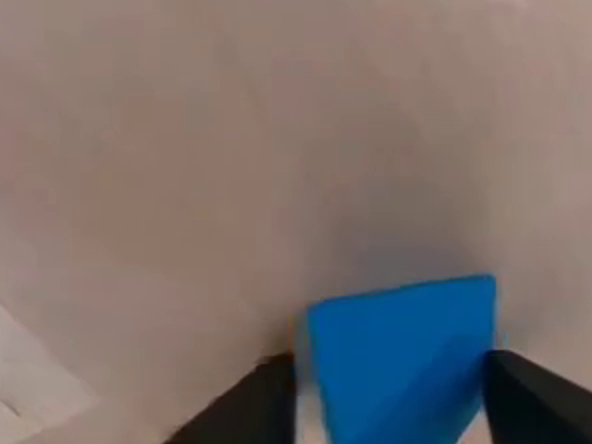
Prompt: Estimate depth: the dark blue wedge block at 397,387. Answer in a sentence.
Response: I'd estimate 91 millimeters.

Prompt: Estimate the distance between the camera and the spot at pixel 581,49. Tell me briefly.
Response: About 79 millimeters.

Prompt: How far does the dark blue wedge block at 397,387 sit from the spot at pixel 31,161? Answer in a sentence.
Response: It comes to 57 millimeters.

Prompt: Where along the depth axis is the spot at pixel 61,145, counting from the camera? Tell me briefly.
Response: Maybe 79 millimeters.

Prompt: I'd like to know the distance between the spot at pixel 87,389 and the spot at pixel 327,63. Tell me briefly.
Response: Estimated: 60 millimeters.

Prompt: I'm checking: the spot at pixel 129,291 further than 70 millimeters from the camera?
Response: yep

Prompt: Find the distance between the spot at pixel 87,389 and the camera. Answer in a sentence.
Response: It's 98 millimeters away.

